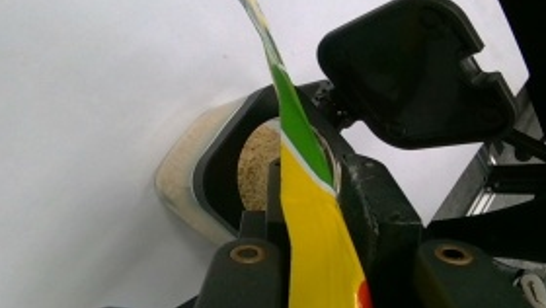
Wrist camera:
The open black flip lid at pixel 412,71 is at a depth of 17.4 cm.
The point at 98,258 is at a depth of 23.2 cm.
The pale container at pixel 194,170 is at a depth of 18.9 cm.
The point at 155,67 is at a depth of 25.5 cm.
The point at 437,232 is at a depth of 55.3 cm.
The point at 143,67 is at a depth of 25.1 cm.
